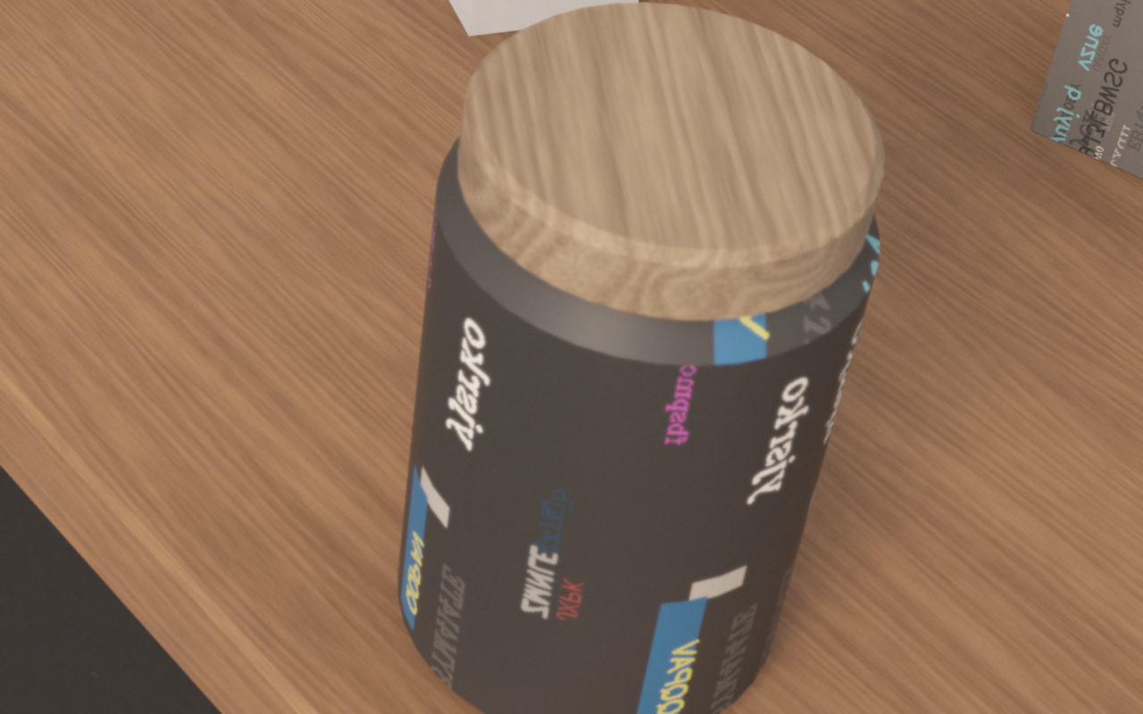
Input: How far does the jar at (631, 358) lie from the point of view of this shot, in m? No need to be exact. Answer in JSON.
Output: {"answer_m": 0.36}
Input: Seen from the camera, which is farther off, the spot at (68, 345) or the spot at (747, 385)? Answer in JSON.
Output: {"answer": "spot at (68, 345)"}
Input: Camera-wise, the spot at (1138, 20) or the spot at (459, 451), which is closer? Answer in JSON.
Output: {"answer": "spot at (459, 451)"}
Input: Camera distance of the spot at (16, 581), in m? No need to be exact. Answer in JSON.
Output: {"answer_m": 1.33}
